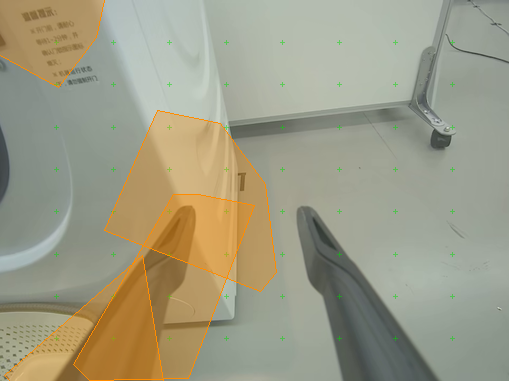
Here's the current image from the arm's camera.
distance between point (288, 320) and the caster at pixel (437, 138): 615 mm
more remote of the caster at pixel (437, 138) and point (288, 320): the caster at pixel (437, 138)
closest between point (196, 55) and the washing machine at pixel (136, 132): the washing machine at pixel (136, 132)
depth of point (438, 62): 724 mm
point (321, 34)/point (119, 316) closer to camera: point (119, 316)
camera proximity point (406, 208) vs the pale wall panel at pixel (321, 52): point (406, 208)
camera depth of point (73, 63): 146 mm
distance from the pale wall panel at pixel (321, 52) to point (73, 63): 674 mm
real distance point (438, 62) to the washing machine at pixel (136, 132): 854 mm
